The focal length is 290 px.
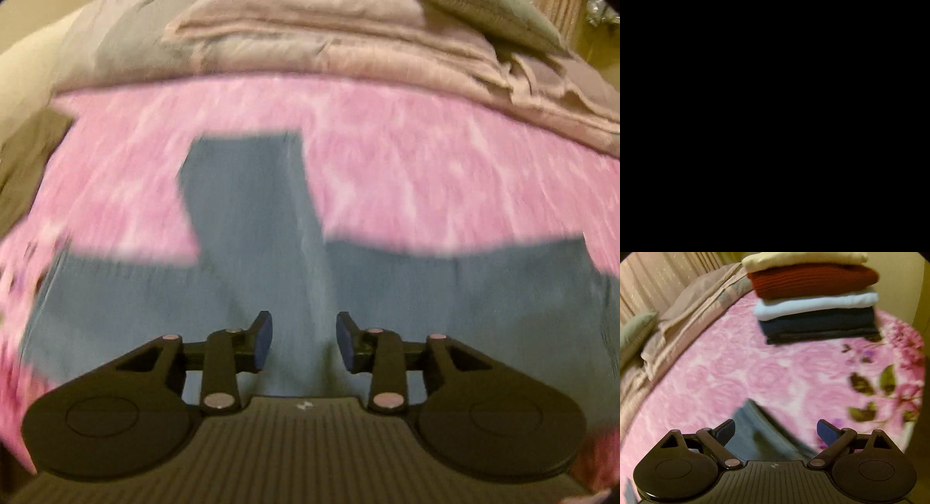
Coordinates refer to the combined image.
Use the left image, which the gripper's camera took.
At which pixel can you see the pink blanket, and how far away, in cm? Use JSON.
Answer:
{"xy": [426, 162], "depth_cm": 35.5}

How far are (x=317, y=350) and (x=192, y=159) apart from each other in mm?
280

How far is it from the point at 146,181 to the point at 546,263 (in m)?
0.507

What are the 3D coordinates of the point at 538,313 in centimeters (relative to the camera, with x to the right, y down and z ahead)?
(24.2, 6.5, 22.2)

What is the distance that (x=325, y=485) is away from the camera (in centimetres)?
3.8

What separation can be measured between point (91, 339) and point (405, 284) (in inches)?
12.12

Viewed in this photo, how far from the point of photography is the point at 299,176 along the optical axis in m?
0.326

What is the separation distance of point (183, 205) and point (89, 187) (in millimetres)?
186

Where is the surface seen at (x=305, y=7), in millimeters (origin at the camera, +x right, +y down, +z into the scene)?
(4, -469, 413)

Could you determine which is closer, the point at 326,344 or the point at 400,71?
the point at 326,344

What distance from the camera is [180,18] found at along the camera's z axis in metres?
0.437

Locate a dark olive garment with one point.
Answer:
(27, 162)

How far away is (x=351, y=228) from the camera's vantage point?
0.293 m

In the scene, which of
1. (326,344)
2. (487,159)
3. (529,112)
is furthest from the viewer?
(529,112)

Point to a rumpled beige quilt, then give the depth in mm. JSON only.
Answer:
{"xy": [349, 50], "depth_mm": 449}

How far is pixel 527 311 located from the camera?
0.225 m

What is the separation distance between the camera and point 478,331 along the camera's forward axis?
22.3 cm

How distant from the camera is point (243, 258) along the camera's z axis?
0.874 feet

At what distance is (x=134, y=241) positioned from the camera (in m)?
0.280

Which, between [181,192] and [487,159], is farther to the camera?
[487,159]
